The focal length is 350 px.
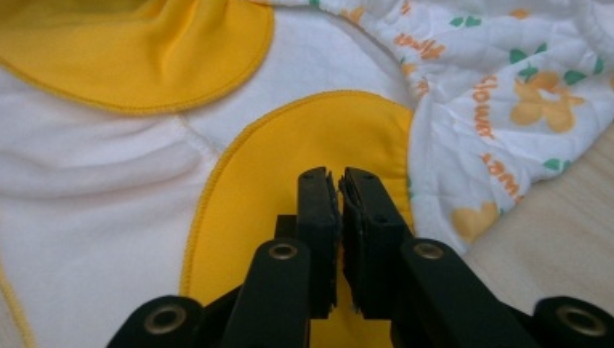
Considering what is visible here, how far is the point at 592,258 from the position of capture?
0.123m

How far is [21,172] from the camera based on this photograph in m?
0.132

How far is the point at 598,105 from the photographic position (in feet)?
0.475

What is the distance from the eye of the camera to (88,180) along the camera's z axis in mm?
131

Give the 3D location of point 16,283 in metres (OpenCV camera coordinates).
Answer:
(-0.097, 0.036, 0.115)

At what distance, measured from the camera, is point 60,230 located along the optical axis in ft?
0.402

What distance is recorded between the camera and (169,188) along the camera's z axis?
0.426ft

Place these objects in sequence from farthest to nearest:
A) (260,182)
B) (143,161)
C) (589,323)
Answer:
1. (143,161)
2. (260,182)
3. (589,323)

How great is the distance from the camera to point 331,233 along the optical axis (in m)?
0.073

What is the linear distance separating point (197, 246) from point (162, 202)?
25mm

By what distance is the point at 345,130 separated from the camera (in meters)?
0.128

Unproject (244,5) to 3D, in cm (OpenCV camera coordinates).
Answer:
(-3.0, -8.0, 16.4)

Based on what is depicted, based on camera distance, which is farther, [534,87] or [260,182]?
[534,87]

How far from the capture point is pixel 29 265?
4.61 inches

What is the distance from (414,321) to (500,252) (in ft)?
0.245

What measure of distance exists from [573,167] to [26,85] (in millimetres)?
231

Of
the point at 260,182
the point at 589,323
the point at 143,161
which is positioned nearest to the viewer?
the point at 589,323

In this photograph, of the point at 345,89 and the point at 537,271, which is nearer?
the point at 537,271

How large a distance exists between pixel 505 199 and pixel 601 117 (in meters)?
0.064

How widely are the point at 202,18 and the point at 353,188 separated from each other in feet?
0.379

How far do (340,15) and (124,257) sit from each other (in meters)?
0.137

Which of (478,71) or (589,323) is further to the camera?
(478,71)

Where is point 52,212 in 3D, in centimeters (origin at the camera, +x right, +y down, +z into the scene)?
(-9.3, 1.4, 12.5)
